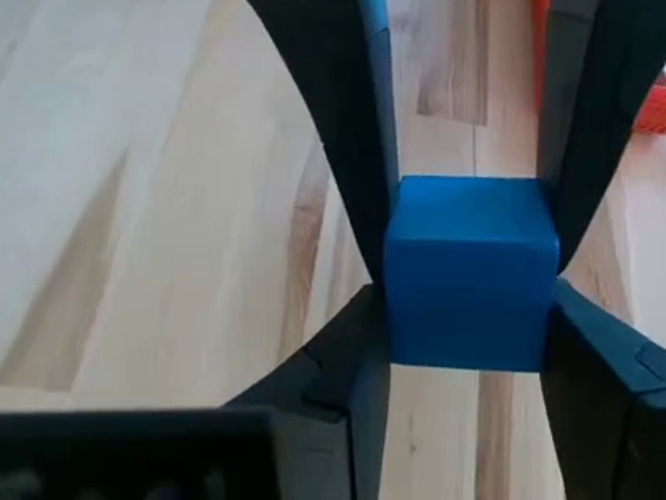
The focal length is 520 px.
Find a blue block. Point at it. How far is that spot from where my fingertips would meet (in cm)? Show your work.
Where the fingertips would meet: at (460, 303), depth ~ 10.9 cm
Blue block: at (472, 239), depth ~ 8.8 cm
Forward = object depth - fingertip depth = 8.8 - 10.9 = -2.1 cm
Right of the fingertips ~ 0.0 cm
Down from the fingertips ~ -1.4 cm
Distance = sqrt(forward**2 + right**2 + down**2) = sqrt((-2.1)**2 + 0.0**2 + (-1.4)**2) = 2.5 cm
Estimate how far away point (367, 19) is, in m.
0.07
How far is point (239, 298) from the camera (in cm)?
24.6
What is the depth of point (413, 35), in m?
0.33
